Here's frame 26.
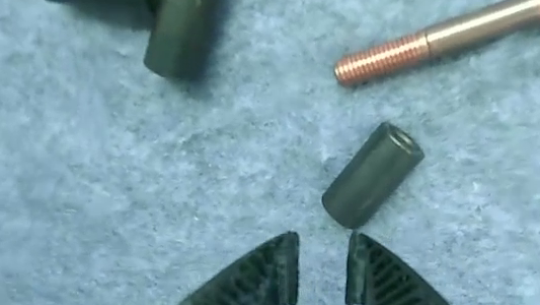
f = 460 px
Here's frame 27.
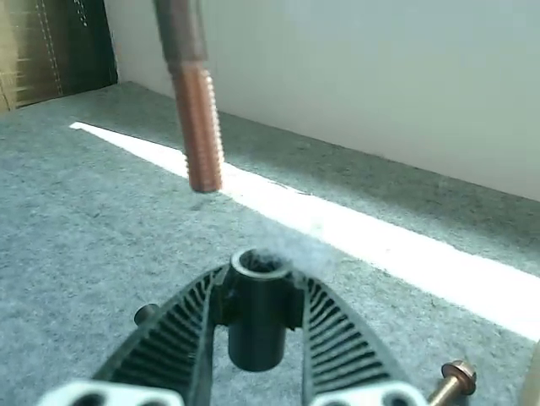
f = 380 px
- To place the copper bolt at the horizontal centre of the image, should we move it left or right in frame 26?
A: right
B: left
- B
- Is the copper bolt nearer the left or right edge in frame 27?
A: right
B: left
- A
